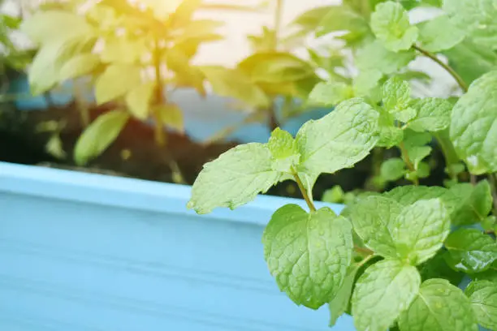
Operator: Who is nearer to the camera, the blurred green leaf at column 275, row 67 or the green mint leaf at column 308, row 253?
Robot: green mint leaf
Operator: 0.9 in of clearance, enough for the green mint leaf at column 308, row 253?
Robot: no
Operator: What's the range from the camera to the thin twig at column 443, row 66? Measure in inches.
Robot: 17.9
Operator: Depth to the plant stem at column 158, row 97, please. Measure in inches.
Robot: 24.0
